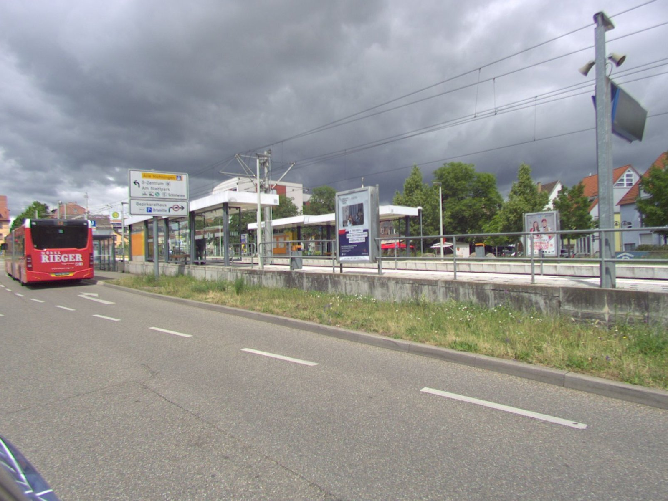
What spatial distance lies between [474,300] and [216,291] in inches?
340

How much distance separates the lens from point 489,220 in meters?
56.7

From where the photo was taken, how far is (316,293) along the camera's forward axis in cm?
1172

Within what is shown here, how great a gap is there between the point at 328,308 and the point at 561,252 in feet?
41.1

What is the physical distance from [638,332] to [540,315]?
1.39m

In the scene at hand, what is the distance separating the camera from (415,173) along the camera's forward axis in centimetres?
3379

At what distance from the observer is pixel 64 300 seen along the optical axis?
15129mm

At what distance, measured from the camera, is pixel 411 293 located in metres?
9.14

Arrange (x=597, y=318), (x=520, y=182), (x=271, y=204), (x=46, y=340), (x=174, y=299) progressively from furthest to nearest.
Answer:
(x=520, y=182) > (x=271, y=204) > (x=174, y=299) > (x=46, y=340) > (x=597, y=318)

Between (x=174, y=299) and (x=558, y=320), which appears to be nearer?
(x=558, y=320)

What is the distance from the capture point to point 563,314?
6.71m

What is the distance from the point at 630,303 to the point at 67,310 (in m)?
13.6

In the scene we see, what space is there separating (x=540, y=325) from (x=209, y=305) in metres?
8.26

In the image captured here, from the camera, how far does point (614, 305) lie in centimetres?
615

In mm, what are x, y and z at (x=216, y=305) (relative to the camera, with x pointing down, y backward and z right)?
(1444, -11334, -3170)

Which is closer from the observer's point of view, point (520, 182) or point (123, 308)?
point (123, 308)

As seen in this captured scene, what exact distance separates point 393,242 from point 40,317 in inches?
377

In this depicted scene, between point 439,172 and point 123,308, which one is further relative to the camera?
point 439,172

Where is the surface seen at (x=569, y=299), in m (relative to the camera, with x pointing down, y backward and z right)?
(0.76, -6.61, 3.78)

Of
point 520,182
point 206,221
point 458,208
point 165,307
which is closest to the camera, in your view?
point 165,307

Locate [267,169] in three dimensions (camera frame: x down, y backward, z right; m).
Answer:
(-4.68, -24.76, -3.92)

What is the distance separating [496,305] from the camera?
24.8ft

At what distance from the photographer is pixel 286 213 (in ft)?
158
